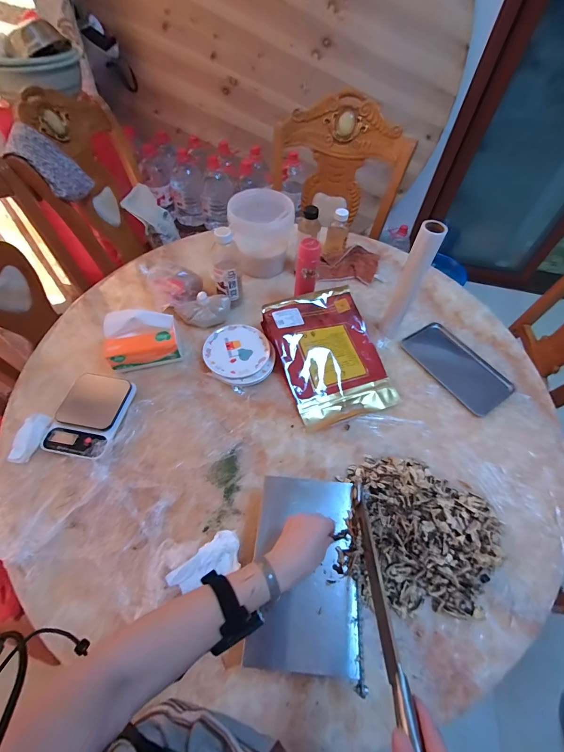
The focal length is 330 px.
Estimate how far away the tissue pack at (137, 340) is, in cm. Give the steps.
Edges: (103, 342), (177, 342)
Physical size ≈ 16.7 cm
Size in the image = 177 − 103 = 74 px
Depth = focal length × physical size ÷ size in the image = 330 × 16.7 ÷ 74 = 74.5 cm
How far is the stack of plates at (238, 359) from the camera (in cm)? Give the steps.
Edges: (202, 355), (274, 355)
Physical size ≈ 17.7 cm
Size in the image = 274 − 202 = 72 px
Depth = focal length × physical size ÷ size in the image = 330 × 17.7 ÷ 72 = 81.1 cm
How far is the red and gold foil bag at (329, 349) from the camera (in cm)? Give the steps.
Edges: (303, 296), (353, 416)
Physical size ≈ 31.2 cm
Size in the image = √((353 − 303)² + (416 − 296)²) = 130 px
Depth = focal length × physical size ÷ size in the image = 330 × 31.2 ÷ 130 = 79.2 cm
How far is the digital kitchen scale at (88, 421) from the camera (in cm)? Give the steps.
Edges: (107, 376), (70, 455)
Physical size ≈ 18.2 cm
Size in the image = √((107 − 70)² + (455 − 376)²) = 87 px
Depth = focal length × physical size ÷ size in the image = 330 × 18.2 ÷ 87 = 69.0 cm
